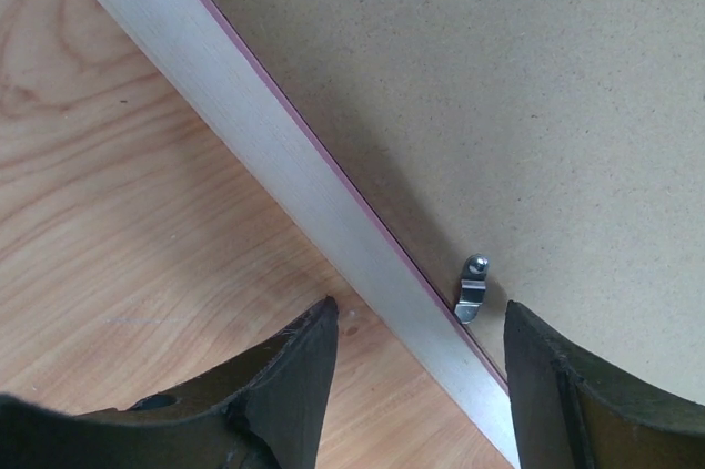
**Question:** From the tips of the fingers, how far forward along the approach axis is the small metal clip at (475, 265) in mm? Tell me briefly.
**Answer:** Close to 9 mm.

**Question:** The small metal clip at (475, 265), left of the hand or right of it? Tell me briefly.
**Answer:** Right, that's it.

